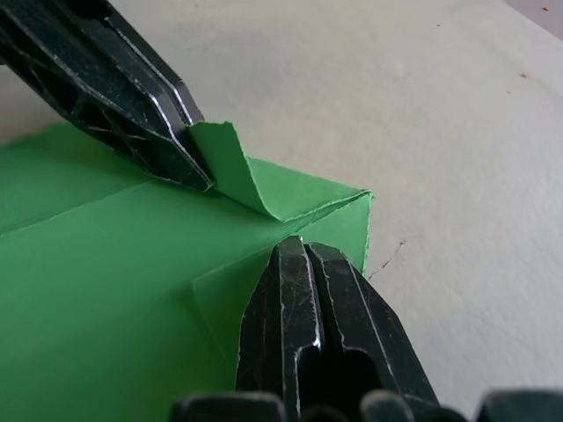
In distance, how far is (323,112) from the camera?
145 millimetres

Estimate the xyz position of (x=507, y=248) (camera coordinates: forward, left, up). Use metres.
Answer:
(0.124, -0.083, -0.015)

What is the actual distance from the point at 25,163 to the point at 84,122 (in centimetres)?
2.8

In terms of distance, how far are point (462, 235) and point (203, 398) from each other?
109mm

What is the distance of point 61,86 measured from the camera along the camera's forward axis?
0.314 feet

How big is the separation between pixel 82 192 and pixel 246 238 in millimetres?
55

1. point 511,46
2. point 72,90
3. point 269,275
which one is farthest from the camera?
point 511,46

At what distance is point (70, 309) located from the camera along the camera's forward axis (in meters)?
0.09

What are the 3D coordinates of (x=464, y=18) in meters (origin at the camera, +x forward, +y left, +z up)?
(0.203, -0.110, 0.115)

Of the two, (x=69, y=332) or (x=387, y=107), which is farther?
(x=387, y=107)

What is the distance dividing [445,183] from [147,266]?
0.11 metres

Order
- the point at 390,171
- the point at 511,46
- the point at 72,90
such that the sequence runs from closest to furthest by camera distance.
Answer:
the point at 72,90
the point at 390,171
the point at 511,46

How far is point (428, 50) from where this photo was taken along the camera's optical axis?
179 millimetres

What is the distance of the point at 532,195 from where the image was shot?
0.14 metres

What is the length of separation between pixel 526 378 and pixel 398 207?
6.4 cm

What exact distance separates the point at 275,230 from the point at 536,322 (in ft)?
0.29

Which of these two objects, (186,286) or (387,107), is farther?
(387,107)

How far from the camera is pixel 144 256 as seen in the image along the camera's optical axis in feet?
0.32

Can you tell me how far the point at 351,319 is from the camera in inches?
2.49

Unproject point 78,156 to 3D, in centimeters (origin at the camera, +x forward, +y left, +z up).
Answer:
(11.6, 6.9, 1.8)

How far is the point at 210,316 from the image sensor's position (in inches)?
3.62

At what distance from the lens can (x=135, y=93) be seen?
0.10 m

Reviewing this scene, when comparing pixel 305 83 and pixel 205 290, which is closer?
pixel 205 290
